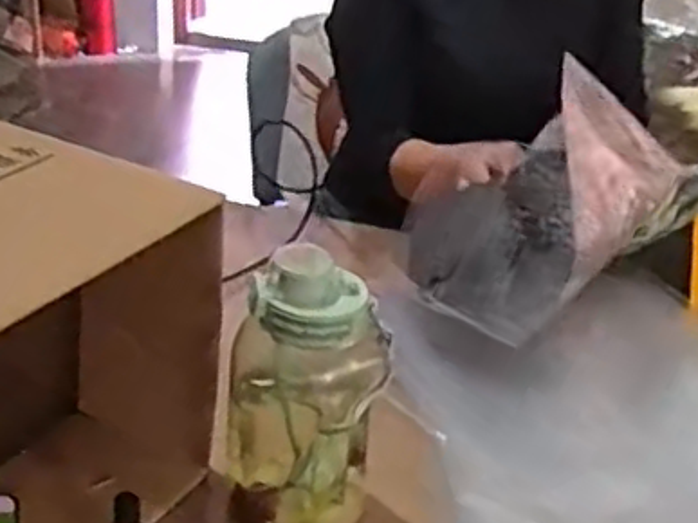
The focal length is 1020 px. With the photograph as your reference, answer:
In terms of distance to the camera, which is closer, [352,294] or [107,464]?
[352,294]

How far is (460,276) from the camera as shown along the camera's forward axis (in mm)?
914

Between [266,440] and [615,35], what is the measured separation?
78.3 cm

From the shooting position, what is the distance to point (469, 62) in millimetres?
1305

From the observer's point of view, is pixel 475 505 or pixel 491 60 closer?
pixel 475 505

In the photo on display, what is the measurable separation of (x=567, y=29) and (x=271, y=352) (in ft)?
2.365

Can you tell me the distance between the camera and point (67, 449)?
31.05 inches

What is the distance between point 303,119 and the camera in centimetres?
168.9

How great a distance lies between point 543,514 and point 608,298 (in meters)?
0.361

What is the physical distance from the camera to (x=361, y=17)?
129.1cm

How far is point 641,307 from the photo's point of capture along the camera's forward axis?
109.3 cm

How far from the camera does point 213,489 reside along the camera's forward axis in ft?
2.605

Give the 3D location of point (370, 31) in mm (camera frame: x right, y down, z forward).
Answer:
(23, -282, 1297)

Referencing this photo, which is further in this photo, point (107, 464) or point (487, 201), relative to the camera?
point (487, 201)

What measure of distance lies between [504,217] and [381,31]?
44.6 centimetres

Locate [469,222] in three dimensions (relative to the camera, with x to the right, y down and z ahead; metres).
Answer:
(0.111, -0.035, 0.990)

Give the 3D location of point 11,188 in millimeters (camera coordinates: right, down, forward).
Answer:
(-234, -52, 693)

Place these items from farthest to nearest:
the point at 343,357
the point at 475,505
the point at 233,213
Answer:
1. the point at 233,213
2. the point at 475,505
3. the point at 343,357

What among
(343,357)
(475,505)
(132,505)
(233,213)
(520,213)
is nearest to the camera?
(132,505)

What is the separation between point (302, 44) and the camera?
5.553 ft

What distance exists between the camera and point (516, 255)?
2.907 feet

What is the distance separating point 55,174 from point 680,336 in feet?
2.040

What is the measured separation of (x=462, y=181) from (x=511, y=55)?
0.347 meters
